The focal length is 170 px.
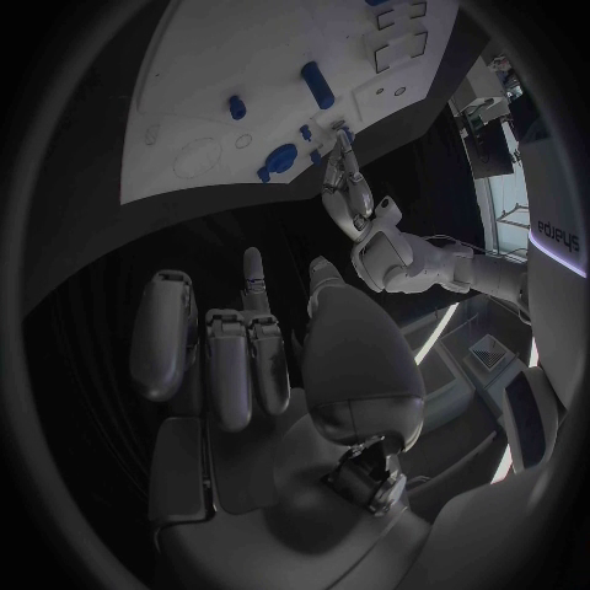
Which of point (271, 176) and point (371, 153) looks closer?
point (271, 176)

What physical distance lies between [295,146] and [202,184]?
0.163 m

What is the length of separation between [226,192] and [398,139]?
22.99 inches

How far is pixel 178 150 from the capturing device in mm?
122

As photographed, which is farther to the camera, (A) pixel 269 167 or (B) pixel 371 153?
(B) pixel 371 153

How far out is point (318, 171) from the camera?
0.446 meters

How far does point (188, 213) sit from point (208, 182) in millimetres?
86

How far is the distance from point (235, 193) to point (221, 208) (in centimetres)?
4.8

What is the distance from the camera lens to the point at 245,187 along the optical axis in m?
0.309

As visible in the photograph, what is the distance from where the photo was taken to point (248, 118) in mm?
129

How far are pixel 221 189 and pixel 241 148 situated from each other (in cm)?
10.0

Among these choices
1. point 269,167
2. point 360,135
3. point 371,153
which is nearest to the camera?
point 269,167

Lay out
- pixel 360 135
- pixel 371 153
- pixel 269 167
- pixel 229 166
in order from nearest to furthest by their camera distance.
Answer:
pixel 229 166 < pixel 269 167 < pixel 360 135 < pixel 371 153

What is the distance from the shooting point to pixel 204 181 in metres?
0.201

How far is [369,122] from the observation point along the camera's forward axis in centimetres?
24.7

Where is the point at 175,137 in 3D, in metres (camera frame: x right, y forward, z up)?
(-0.110, 0.104, 0.119)

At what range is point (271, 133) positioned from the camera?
0.183m

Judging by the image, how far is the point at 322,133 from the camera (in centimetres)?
24.2

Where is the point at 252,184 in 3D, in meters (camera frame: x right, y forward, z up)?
(-0.083, 0.317, 0.188)

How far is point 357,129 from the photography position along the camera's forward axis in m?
0.266

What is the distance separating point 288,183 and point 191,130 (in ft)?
1.137

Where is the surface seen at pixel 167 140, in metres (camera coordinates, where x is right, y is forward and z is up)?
(-0.116, 0.102, 0.116)
